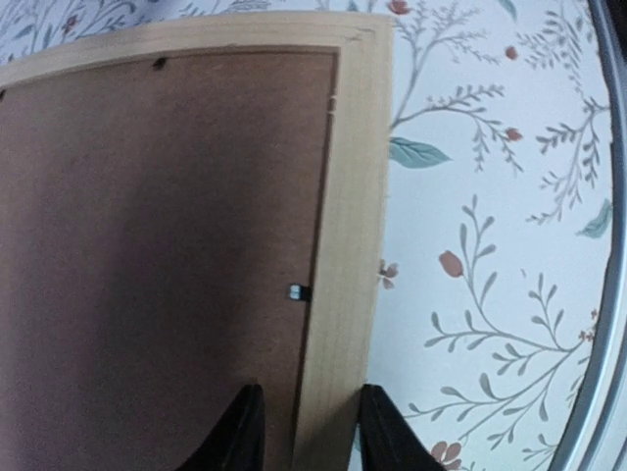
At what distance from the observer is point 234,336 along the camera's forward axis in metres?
0.098

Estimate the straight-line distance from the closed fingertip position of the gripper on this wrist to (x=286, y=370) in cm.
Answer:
1.2

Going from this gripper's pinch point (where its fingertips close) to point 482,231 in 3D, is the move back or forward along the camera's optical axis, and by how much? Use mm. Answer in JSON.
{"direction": "forward", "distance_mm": 20}

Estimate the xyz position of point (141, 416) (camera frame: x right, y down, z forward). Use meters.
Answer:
(-0.061, 0.067, 0.098)

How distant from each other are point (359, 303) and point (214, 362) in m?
0.049

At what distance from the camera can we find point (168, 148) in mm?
107

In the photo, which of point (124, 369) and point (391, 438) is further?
point (124, 369)

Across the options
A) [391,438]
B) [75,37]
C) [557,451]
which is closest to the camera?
[391,438]

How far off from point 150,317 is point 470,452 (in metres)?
0.133

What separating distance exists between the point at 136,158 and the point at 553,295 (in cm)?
16.8

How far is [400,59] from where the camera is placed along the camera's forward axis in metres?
0.125

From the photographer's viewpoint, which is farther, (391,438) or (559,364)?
(559,364)

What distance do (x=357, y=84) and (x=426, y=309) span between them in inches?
3.17

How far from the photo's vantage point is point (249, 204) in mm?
102

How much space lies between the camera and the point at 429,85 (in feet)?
0.402

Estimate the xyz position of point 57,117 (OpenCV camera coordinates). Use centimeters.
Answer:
(-11.5, -5.2, 11.6)

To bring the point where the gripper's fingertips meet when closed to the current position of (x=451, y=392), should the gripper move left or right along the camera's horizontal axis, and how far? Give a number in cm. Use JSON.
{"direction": "right", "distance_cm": 5.3}

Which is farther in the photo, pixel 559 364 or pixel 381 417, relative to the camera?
pixel 559 364

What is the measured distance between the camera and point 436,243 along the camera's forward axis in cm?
11.6

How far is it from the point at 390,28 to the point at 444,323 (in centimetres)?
10.6

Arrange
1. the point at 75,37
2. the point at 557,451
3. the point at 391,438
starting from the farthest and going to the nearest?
the point at 75,37, the point at 557,451, the point at 391,438

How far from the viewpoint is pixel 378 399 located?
8.1cm

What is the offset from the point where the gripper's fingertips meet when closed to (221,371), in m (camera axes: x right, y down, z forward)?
(-0.028, -0.007, 0.003)

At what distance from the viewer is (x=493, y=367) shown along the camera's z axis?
108 mm

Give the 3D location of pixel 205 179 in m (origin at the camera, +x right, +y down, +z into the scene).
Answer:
(-0.034, -0.017, 0.105)

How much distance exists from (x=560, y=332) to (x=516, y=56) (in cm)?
12.3

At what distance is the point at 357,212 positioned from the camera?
0.308ft
